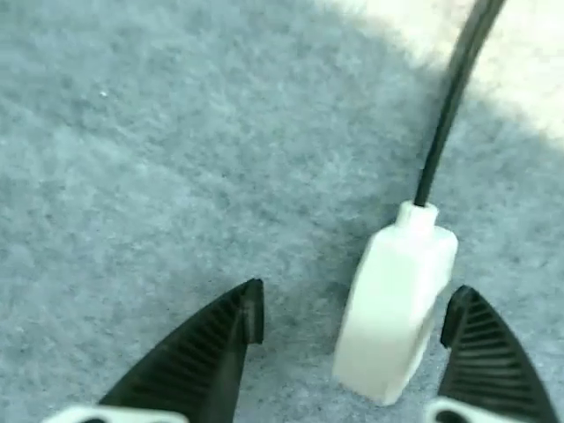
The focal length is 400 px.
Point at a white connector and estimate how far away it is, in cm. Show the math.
Location: (395, 307)
Edge pixels: (361, 394), (428, 203)
Size in pixels = sqrt((428 - 361)**2 + (394 - 203)**2) = 202 px
Real size ~ 6.2 cm
Distance from the camera = focal length * real size / size in pixels = 400 * 6.2 / 202 = 12.3 cm
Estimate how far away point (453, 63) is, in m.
0.111
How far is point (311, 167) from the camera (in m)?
0.122
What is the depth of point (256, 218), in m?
0.127
